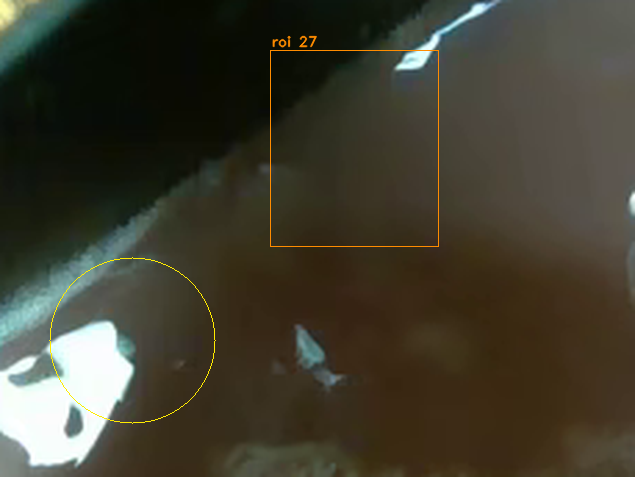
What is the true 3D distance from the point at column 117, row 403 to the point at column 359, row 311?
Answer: 3 cm.
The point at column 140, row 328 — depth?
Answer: 9 cm.
